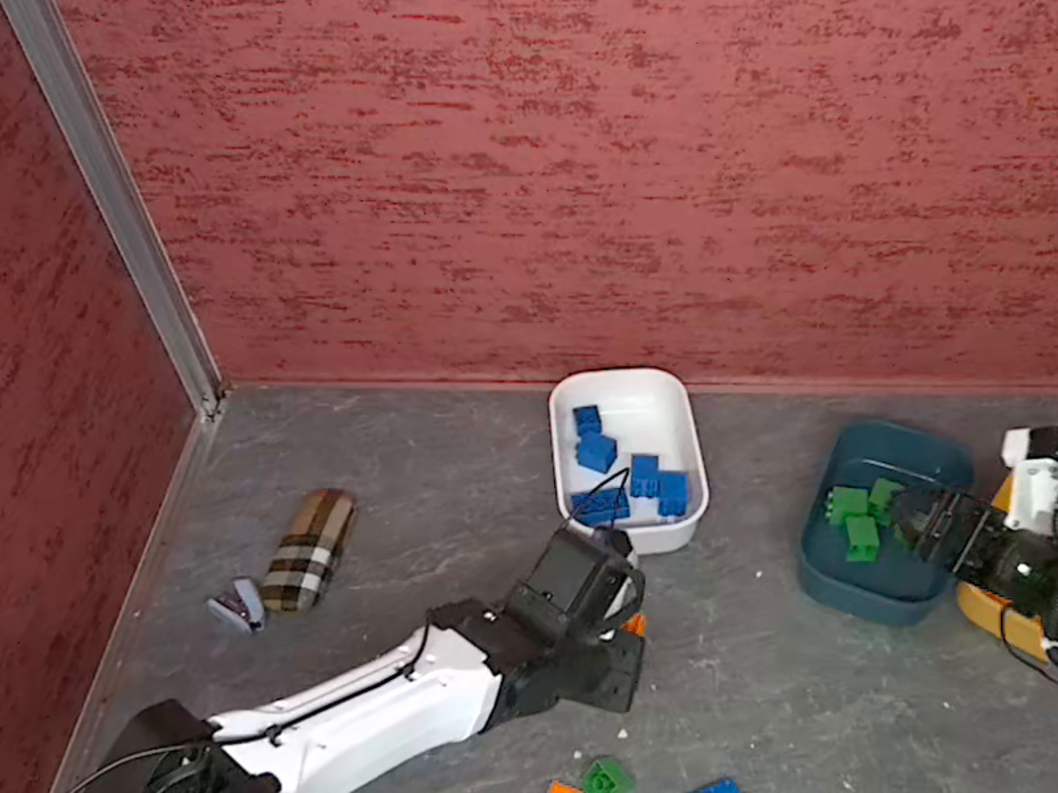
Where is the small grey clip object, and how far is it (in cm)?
(241, 610), 100.9 cm
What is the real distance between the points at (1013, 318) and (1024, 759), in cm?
53.8
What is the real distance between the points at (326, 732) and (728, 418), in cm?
79.1
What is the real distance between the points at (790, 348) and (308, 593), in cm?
64.9
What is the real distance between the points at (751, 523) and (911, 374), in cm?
33.4
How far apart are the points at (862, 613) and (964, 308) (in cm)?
41.1
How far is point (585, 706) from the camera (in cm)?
79.2
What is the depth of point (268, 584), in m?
1.030
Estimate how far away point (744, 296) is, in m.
1.153
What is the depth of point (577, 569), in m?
0.688
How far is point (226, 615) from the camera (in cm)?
100.9
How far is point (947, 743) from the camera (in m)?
0.940
